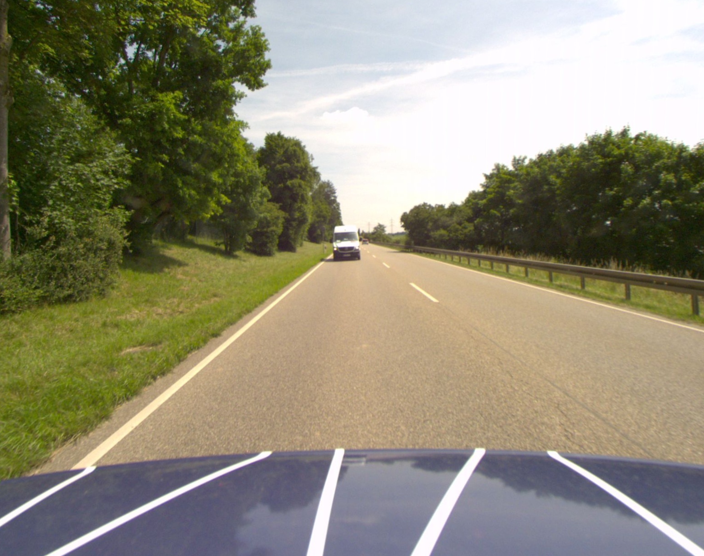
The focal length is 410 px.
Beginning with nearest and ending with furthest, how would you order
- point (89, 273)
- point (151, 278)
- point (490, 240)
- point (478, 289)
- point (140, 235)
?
point (89, 273), point (478, 289), point (151, 278), point (140, 235), point (490, 240)

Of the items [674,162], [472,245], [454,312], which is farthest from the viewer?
[472,245]

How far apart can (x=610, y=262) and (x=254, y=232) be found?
27323 millimetres

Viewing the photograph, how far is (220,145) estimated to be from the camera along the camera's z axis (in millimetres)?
18626

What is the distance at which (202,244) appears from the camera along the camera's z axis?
31.3 metres

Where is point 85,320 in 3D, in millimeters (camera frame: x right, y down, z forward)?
(-5986, 923, 9202)

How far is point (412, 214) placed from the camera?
1822 inches

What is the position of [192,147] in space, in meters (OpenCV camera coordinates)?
(-6.86, -5.53, 16.98)

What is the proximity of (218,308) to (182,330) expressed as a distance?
297cm

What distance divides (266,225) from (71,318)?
27.5 meters

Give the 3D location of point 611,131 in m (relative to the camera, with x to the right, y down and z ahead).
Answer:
(16.27, -9.27, 25.97)

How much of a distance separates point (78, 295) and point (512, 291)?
1231 cm

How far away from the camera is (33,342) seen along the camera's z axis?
752 cm

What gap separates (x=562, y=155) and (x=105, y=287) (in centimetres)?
3389

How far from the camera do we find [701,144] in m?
21.6

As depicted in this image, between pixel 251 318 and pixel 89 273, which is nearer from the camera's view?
pixel 251 318

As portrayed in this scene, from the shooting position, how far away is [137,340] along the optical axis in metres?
7.42

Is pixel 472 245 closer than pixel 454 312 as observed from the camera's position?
No

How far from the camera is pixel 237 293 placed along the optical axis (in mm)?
13603

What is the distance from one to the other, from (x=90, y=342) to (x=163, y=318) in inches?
145

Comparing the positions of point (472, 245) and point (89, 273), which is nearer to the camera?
point (89, 273)

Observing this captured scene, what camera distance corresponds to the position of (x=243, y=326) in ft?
27.3

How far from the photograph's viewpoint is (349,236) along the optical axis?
3276cm
